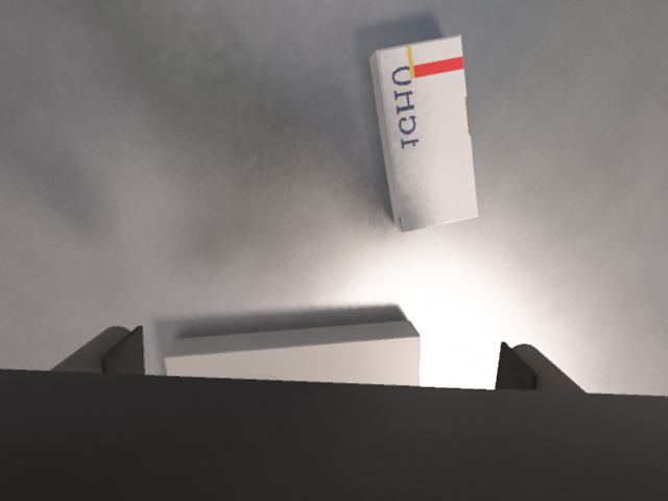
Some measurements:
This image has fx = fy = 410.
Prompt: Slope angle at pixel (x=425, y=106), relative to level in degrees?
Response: approx. 0 degrees

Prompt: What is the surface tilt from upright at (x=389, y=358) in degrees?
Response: approx. 90 degrees

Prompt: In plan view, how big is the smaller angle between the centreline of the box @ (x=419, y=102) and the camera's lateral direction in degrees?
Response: approx. 79 degrees

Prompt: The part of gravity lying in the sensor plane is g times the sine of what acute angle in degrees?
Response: approx. 16 degrees

